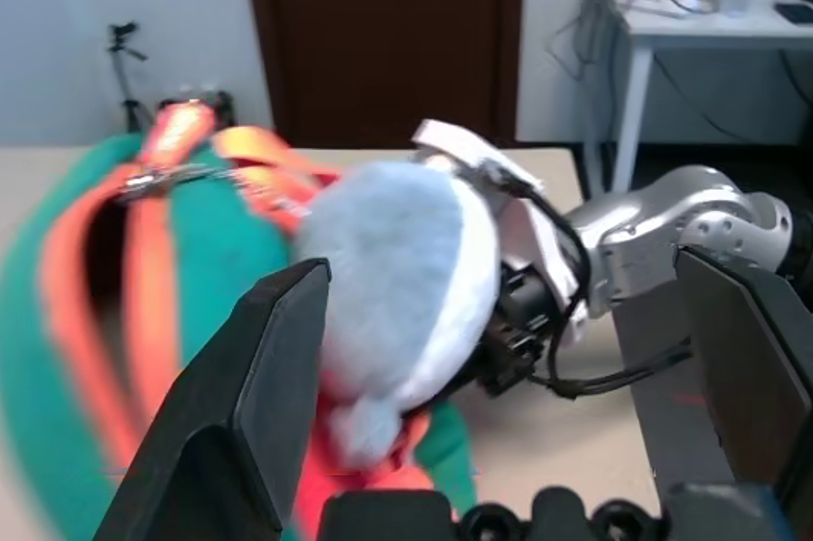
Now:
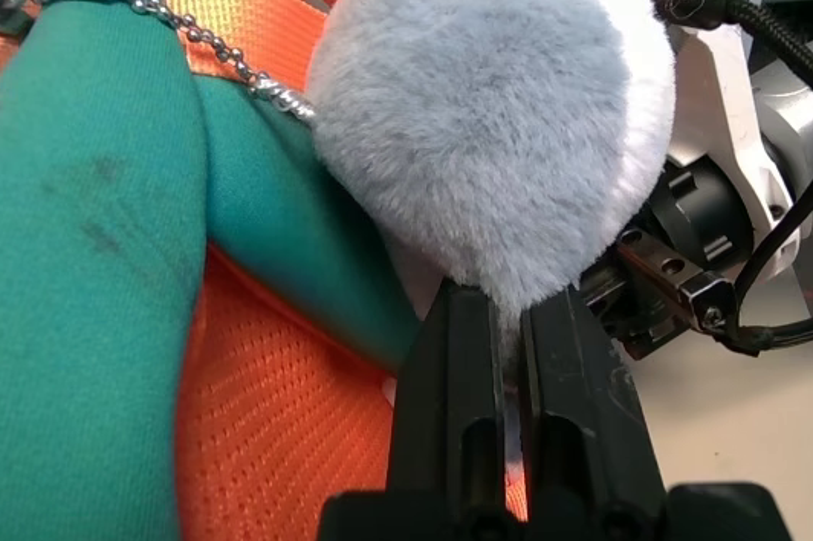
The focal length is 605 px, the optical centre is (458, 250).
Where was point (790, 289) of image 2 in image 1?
[615, 363]
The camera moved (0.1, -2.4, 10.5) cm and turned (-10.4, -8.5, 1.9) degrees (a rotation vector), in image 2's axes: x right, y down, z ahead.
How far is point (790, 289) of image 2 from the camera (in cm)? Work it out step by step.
Same point in image 1: (615, 363)
Lens distortion: small
With the camera's turn undone = (615, 363) rotated by (10.4, 8.5, -1.9) degrees = (714, 248)
Shift in x = 714 - 790 = -76 px
Pixels from centre = 714 - 458 = 256 px
Depth = (focal length * move right - pixels from centre * move ahead) / shift = (605 * 0.1 - 256 * 10.5) / (-76) = (60.5 - 2688) / (-76) = -2627.5 / (-76) = 34.6 cm
